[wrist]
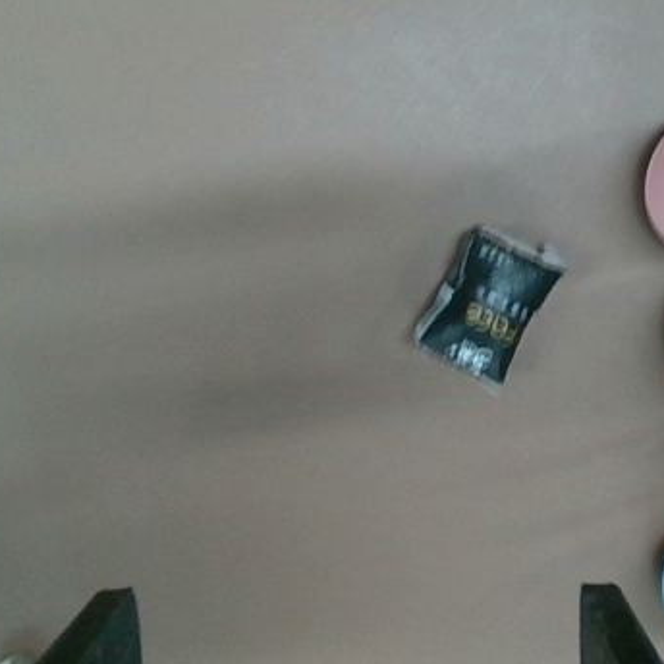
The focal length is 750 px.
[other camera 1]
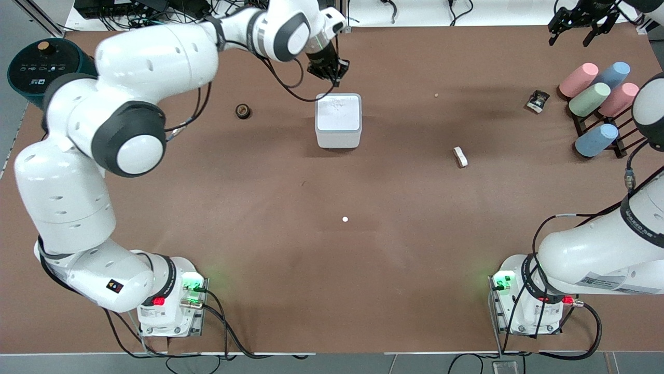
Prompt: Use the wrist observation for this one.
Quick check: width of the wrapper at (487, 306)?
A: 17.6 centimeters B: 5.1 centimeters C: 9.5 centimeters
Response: B: 5.1 centimeters

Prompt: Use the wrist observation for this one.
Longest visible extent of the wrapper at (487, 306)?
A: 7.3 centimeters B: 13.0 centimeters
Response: A: 7.3 centimeters

